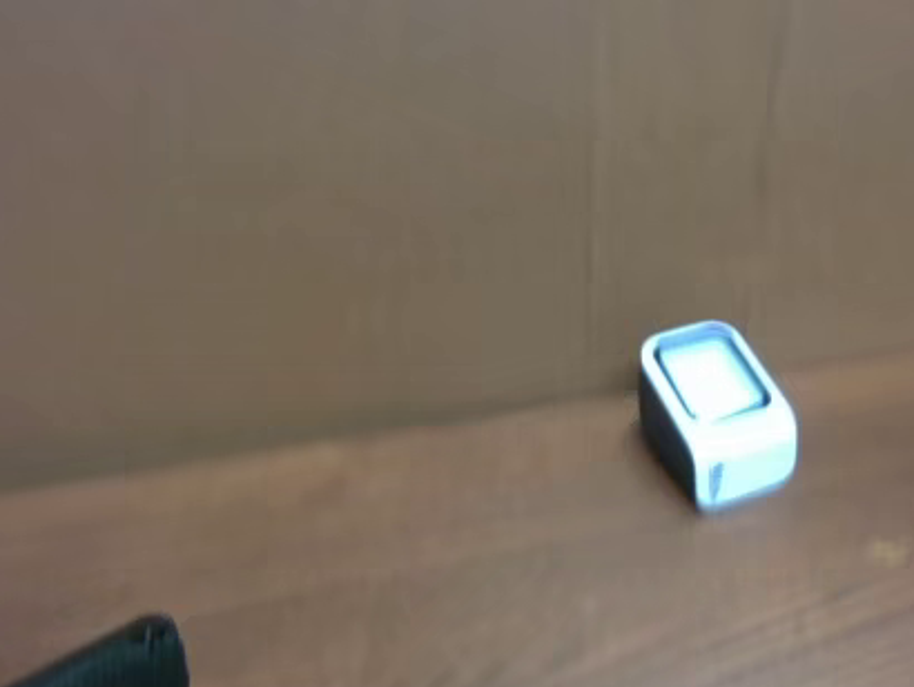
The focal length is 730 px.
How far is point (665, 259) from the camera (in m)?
0.614
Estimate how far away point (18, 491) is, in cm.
59.6
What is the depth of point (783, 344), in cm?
68.8
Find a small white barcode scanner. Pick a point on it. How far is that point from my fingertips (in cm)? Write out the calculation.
Where the fingertips would meet: pixel (549, 658), depth ≈ 9.5 cm
Small white barcode scanner: pixel (718, 418), depth ≈ 53.4 cm
Forward = object depth - fingertip depth = 53.4 - 9.5 = 43.9 cm
Right of the fingertips ≈ 12.0 cm
Down from the fingertips ≈ -2.1 cm
Straight-line distance = sqrt(forward^2 + right^2 + down^2) = sqrt(43.9^2 + 12.0^2 + (-2.1)^2) = 45.6 cm
